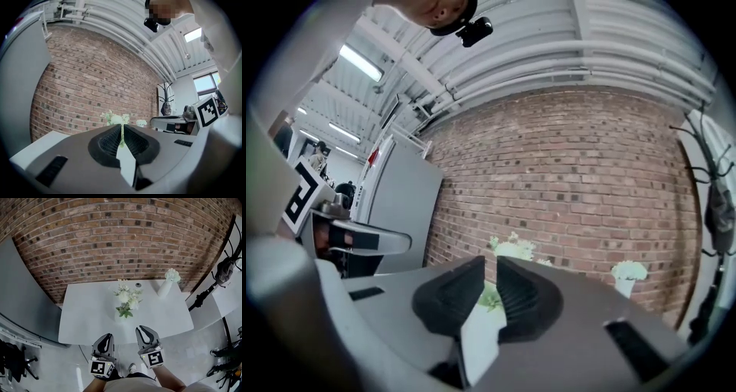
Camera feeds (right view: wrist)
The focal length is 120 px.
Operator: Depth estimate for the spot at (510,140), please. Roughly is fine.
Robot: Approximately 87 centimeters.
Operator: depth of the spot at (434,163)
Roughly is fine.
Robot: Approximately 128 centimeters.
Operator: Estimate how far from the lens the spot at (491,176) is. Roughly is fine.
Robot: Approximately 85 centimeters.
